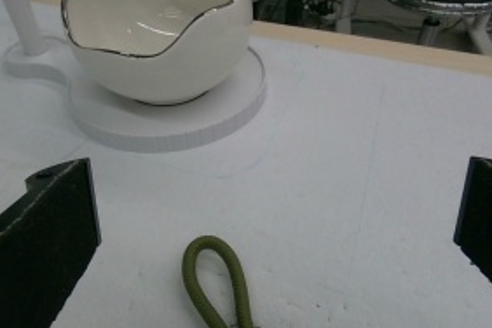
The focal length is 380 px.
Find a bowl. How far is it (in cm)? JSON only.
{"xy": [157, 13], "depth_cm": 32.4}
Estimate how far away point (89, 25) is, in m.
0.288
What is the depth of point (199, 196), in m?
0.246
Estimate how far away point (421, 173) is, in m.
0.257
